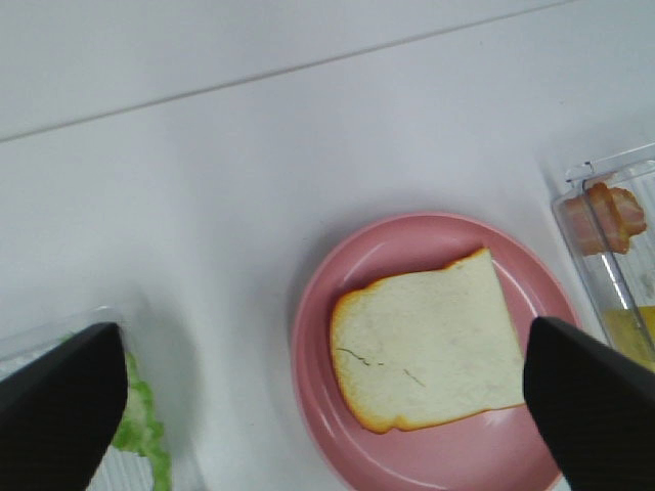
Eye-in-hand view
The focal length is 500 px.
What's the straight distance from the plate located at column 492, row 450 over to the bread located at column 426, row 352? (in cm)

9.0 cm

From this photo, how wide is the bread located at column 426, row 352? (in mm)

129 mm

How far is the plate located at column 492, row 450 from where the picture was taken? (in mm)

359 mm

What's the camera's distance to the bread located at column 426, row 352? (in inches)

13.5 in

